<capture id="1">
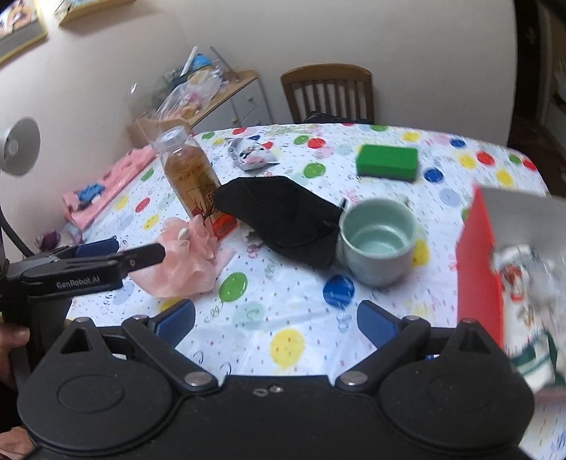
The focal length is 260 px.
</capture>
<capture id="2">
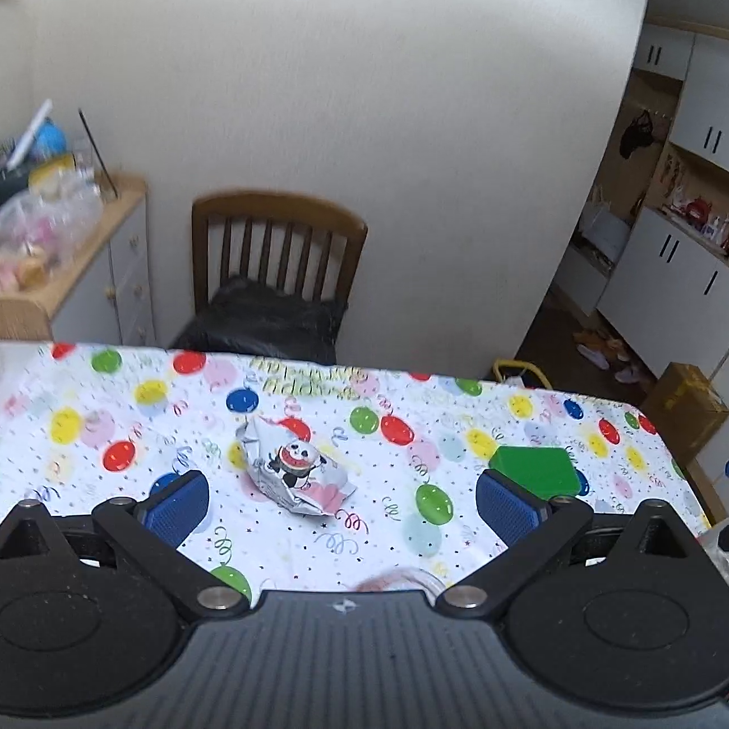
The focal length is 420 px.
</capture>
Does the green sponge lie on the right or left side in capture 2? Right.
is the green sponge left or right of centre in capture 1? Right.
